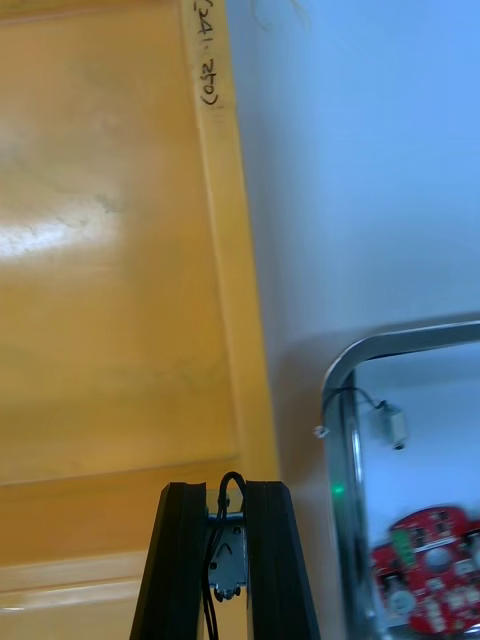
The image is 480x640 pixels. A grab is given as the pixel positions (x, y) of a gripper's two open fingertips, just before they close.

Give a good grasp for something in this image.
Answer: [[368, 431], [416, 423]]

